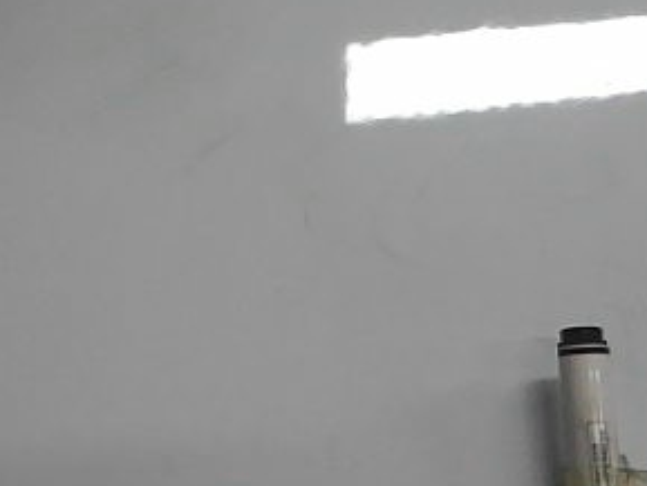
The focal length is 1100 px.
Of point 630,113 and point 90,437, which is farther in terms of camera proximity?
point 630,113

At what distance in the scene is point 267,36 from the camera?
389 millimetres

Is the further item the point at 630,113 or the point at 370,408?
the point at 630,113

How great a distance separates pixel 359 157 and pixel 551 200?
0.067 meters

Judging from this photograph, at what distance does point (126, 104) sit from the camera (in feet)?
1.259

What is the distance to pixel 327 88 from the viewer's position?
0.384m

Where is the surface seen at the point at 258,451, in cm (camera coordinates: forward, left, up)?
(35.4, 2.1, -6.7)

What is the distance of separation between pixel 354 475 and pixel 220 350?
60 mm

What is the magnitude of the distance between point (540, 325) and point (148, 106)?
153 mm

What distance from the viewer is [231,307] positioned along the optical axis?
14.41 inches

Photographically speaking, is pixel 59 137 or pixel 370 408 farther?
pixel 59 137

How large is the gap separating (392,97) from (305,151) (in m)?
0.036

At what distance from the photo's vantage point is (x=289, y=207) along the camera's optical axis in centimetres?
37.4

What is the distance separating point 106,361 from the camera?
36.2cm

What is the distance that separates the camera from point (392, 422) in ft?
1.169

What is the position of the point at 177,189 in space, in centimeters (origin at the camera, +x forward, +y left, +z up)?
(37.6, 5.0, 1.8)

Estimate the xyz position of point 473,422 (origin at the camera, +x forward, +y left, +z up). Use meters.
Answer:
(0.356, -0.048, -0.058)

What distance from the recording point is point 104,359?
0.362 meters

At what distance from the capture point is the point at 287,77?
386mm

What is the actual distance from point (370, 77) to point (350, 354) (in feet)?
0.321

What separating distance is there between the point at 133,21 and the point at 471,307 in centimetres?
15.5
